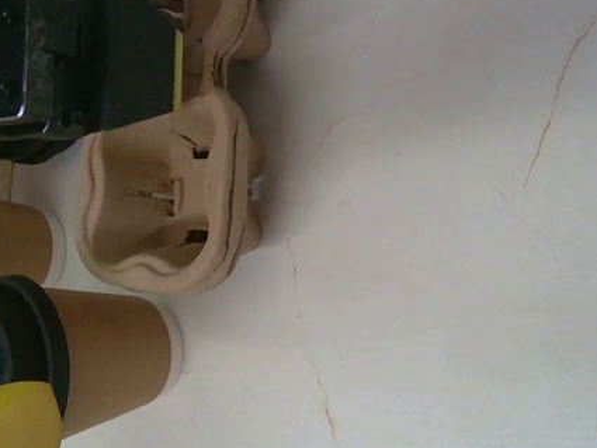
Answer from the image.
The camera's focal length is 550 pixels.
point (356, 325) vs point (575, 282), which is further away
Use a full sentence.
From the camera's viewpoint, the farther of point (356, 325) and point (575, 282) is point (356, 325).
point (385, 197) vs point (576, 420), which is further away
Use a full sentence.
From the camera's viewpoint, the farther of point (385, 197) and point (576, 420) is point (385, 197).
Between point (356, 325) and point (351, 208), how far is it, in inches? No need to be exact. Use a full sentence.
The Euclidean distance from point (351, 208) to point (356, 325) measures 2 in.
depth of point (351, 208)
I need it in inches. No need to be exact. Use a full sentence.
The depth of point (351, 208) is 11 in.
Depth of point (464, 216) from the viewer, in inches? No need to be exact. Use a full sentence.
As far as I can tell, point (464, 216) is 9 in from the camera.
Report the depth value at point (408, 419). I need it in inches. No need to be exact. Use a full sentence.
Point (408, 419) appears at a camera distance of 10 in.
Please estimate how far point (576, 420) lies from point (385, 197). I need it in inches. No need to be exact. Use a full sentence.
As the crow flies, point (576, 420) to point (385, 197) is 5 in.
